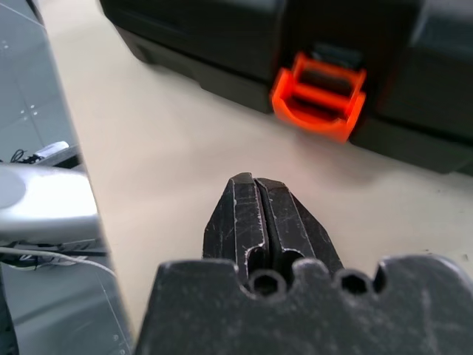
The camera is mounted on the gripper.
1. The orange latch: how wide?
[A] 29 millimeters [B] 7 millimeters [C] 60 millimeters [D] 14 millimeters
[A] 29 millimeters
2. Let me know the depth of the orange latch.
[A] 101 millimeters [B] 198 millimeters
[A] 101 millimeters
